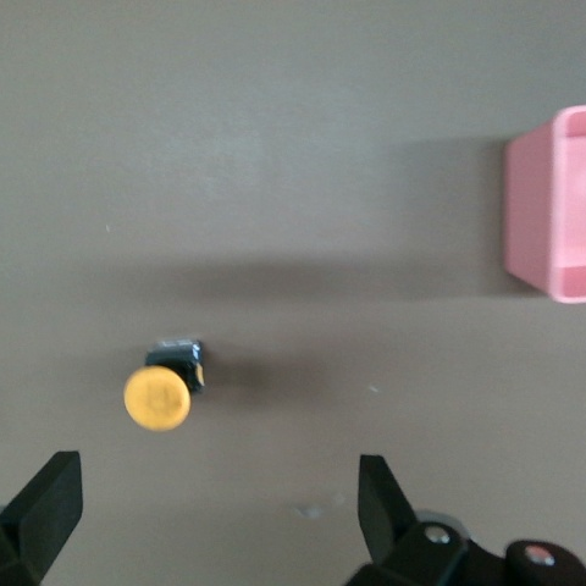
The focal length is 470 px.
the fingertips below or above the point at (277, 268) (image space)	below
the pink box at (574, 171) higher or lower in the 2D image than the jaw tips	higher
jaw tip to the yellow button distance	12.3 cm
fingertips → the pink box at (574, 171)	31.7 cm
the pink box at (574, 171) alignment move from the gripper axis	right 23.3 cm and up 12.6 cm
